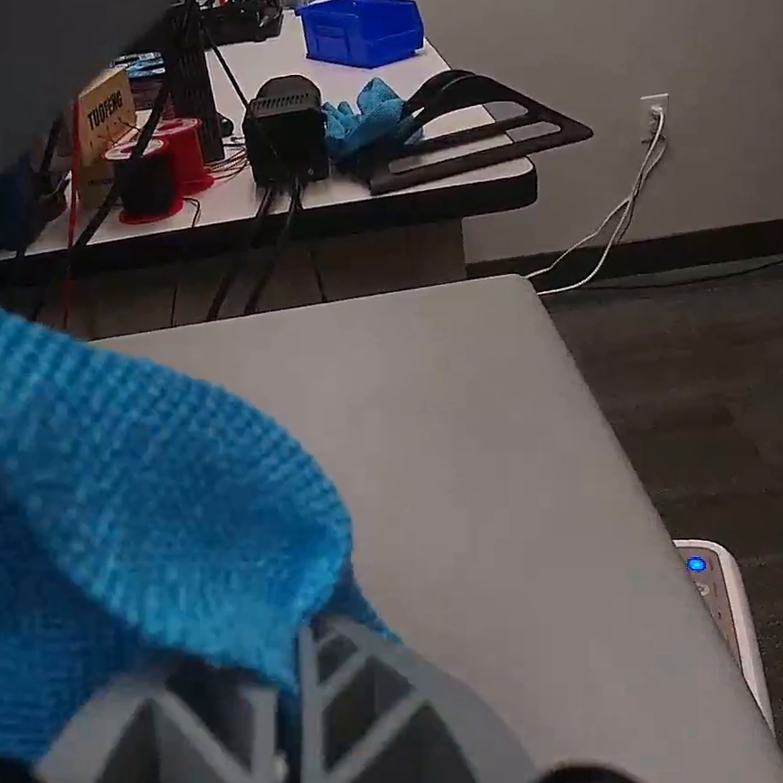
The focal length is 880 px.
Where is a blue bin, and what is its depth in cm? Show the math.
Location: (361, 26)
Endpoints: (306, 38), (421, 22)
Size in pixels = √((421 - 306)² + (38 - 22)²) = 116 px
Physical size ≈ 17.8 cm
Distance = focal length · physical size / size in pixels = 880 · 17.8 / 116 = 135.0 cm
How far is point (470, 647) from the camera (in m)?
0.34
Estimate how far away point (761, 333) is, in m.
2.18
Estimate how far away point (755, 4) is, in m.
2.13
